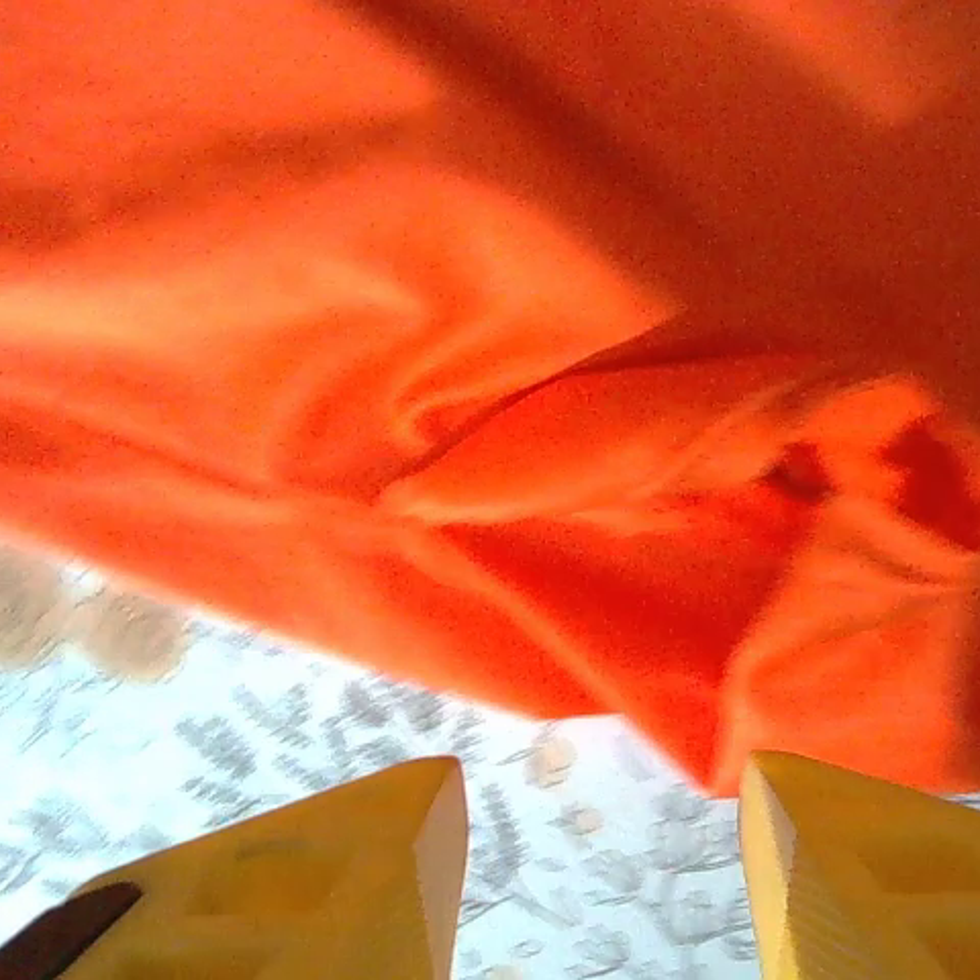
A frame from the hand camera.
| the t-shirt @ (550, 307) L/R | Left. |
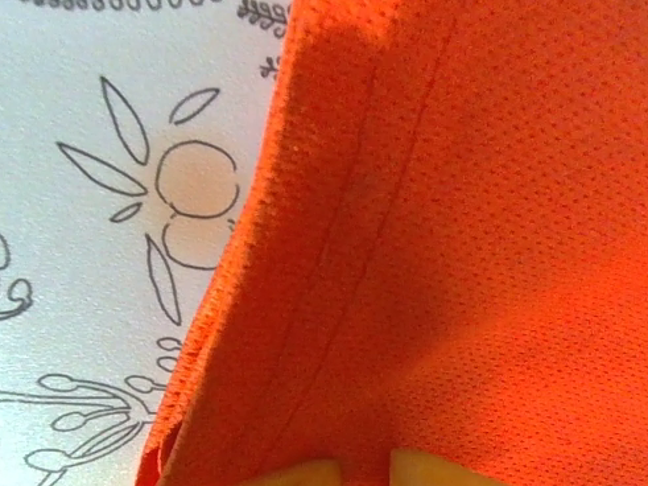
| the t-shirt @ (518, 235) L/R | Right. |
